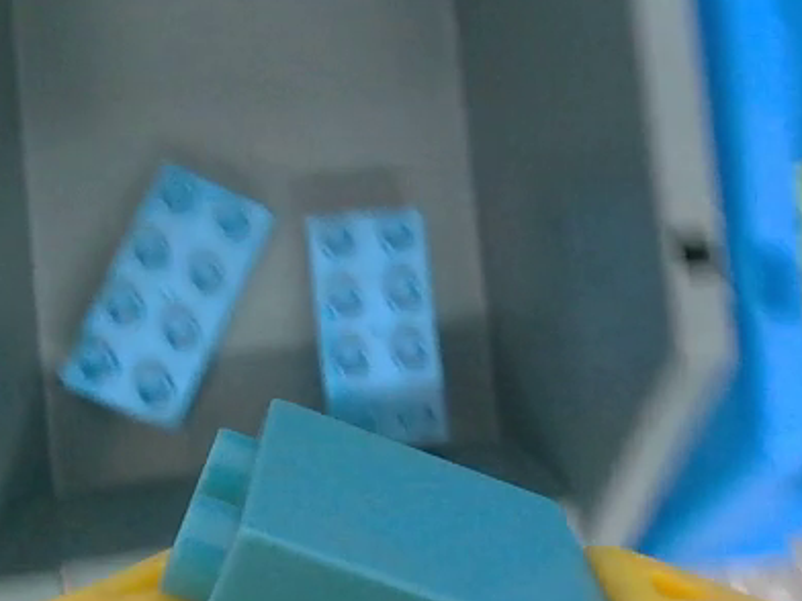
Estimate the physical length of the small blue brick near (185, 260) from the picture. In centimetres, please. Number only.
6.4
